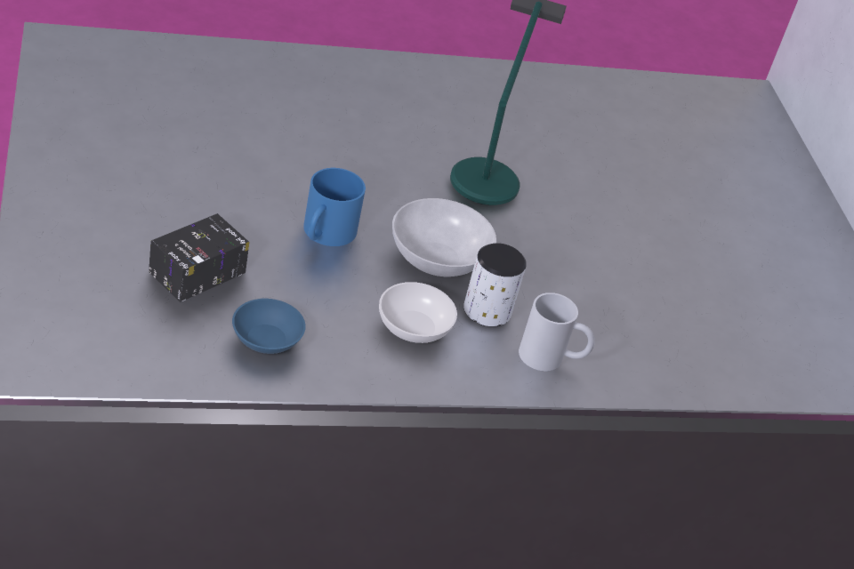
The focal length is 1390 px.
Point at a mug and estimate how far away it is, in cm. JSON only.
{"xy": [334, 206], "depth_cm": 212.0}
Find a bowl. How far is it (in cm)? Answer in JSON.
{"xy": [417, 312], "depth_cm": 208.7}
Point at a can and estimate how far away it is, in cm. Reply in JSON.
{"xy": [495, 284], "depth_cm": 203.8}
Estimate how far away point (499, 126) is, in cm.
222.5
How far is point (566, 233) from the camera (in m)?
2.31
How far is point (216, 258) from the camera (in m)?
2.02
